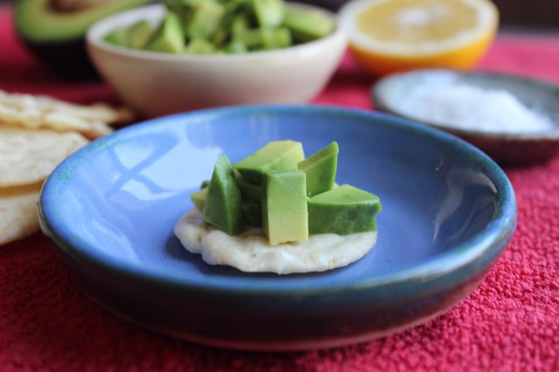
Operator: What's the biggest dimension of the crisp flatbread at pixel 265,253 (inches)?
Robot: 1.9 in
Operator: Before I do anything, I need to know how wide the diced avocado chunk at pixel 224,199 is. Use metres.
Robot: 0.009 m
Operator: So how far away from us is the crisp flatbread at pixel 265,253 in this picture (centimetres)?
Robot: 24.1 cm
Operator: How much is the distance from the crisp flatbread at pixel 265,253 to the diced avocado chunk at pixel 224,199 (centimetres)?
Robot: 2.0 cm
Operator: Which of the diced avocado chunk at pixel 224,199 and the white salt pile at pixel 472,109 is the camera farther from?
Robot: the white salt pile
